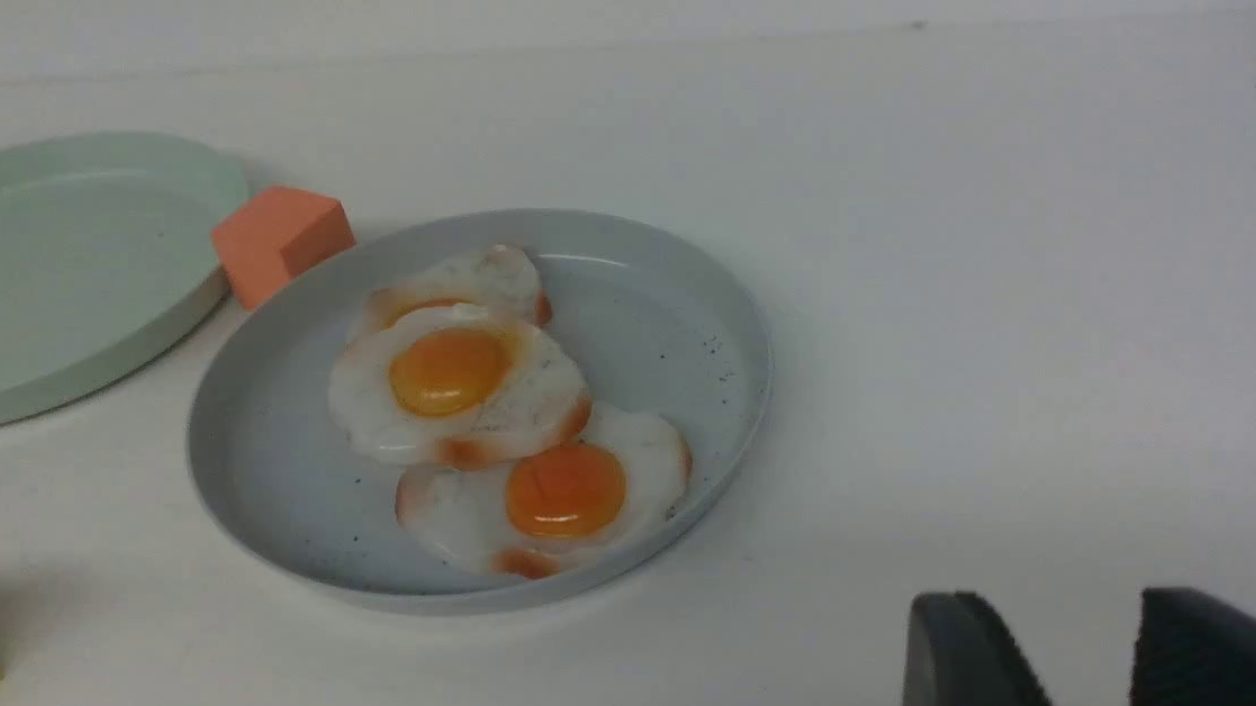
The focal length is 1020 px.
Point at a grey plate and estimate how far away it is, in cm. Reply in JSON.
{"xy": [659, 329], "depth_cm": 36.9}
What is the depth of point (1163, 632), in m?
0.105
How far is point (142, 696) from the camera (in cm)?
27.4
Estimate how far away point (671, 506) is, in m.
0.303
